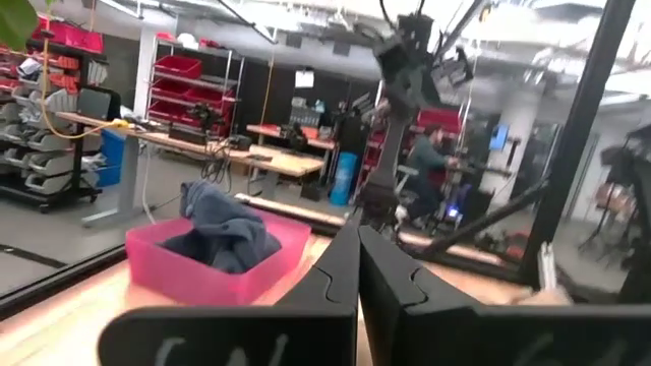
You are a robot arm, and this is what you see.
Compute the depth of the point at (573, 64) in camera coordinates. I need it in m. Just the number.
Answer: 4.16
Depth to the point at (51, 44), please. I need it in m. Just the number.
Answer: 2.27
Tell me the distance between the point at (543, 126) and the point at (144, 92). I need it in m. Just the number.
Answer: 5.83
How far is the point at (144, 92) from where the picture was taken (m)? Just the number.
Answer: 5.17
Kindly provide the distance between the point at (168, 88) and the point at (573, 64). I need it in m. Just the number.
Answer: 5.70
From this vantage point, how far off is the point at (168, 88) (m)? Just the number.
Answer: 5.10
